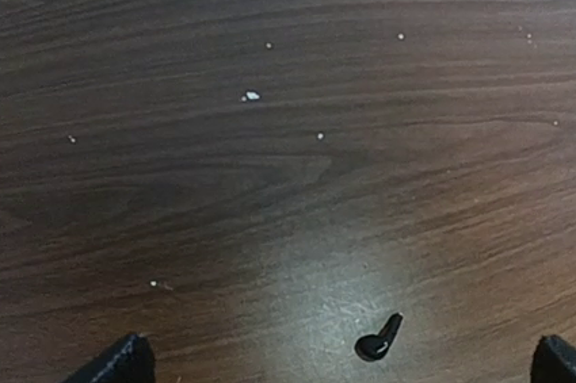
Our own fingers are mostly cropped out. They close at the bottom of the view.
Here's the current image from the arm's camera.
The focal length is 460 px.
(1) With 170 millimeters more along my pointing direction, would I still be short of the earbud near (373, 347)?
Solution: No
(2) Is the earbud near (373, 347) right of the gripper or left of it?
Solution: Looks like right.
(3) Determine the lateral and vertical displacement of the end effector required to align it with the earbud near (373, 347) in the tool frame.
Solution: It's 18 millimeters to the right and 122 millimeters down in the gripper's frame.
